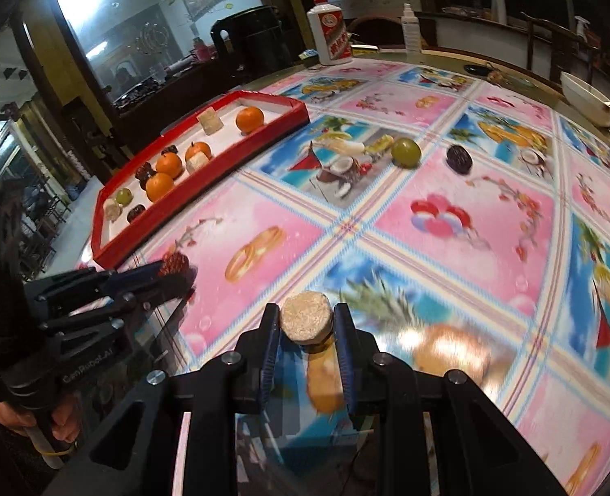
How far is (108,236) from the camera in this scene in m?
0.256

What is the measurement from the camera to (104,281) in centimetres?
14.1

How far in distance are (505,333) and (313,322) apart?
0.361ft

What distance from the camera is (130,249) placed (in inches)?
8.48

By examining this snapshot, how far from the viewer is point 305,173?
21.9 cm

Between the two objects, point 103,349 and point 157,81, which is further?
point 157,81

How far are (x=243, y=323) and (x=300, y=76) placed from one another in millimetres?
500

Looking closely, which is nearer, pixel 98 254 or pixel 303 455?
pixel 303 455

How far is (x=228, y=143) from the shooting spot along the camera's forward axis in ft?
0.966

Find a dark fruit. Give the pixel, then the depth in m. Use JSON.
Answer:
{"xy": [459, 159], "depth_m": 0.169}

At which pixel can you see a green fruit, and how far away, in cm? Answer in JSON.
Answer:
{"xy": [406, 152], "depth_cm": 18.1}

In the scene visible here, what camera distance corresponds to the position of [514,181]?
156mm

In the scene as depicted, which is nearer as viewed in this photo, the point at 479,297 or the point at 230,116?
the point at 479,297

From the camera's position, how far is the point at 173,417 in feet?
0.180

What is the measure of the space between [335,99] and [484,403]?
370 mm

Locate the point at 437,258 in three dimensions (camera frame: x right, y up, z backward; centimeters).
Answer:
(8.3, -0.7, -14.0)

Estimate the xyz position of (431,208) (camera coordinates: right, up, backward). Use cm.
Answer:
(9.1, 2.8, -16.3)

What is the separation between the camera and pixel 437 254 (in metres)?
0.142

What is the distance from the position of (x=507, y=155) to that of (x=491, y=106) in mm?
133
